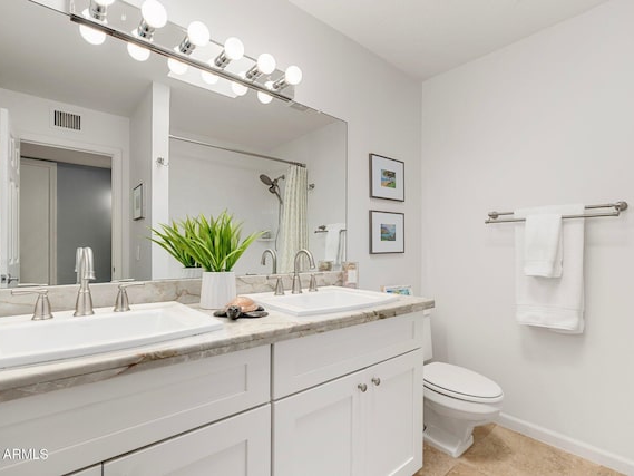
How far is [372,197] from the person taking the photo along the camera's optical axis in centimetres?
218

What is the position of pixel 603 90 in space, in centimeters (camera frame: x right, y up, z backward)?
(154, 79, -172)

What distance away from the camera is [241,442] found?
92 centimetres

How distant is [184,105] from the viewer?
4.89ft

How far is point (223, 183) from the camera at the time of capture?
63.0 inches

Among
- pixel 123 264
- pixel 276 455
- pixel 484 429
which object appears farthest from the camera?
pixel 484 429

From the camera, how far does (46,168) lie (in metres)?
1.18

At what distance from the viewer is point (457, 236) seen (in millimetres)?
2329

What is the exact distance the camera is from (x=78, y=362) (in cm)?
68

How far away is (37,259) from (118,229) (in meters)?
0.27

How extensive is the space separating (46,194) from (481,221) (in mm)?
2322

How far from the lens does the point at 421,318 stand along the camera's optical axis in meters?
1.53

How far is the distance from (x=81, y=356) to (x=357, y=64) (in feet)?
6.93

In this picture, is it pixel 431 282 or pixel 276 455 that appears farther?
pixel 431 282

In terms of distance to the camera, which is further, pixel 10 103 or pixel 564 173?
pixel 564 173

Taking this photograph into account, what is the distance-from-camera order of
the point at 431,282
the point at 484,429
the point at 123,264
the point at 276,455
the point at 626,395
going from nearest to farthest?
the point at 276,455, the point at 123,264, the point at 626,395, the point at 484,429, the point at 431,282

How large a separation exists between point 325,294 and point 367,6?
1589 millimetres

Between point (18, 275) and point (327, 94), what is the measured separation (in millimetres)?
1674

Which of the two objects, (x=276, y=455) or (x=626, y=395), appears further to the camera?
(x=626, y=395)

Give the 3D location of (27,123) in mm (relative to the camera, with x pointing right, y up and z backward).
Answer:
(-991, 394, -1142)

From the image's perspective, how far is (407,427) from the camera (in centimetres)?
146

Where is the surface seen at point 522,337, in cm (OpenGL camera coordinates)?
(127, -61, -199)

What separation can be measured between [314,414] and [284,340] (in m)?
0.31
